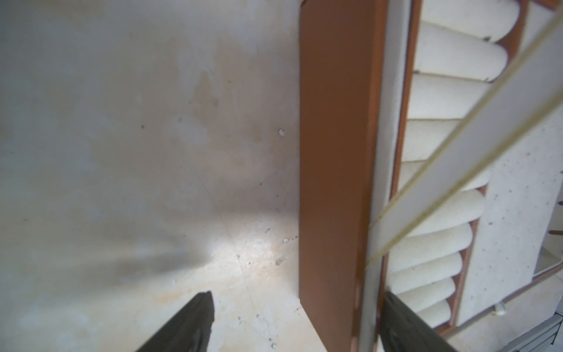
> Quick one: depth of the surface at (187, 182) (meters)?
0.096 m
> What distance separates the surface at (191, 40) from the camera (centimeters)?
8.4 cm
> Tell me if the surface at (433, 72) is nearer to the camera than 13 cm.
Yes
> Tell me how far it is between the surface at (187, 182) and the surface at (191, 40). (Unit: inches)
2.3 in
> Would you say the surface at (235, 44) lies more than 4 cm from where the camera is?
Yes
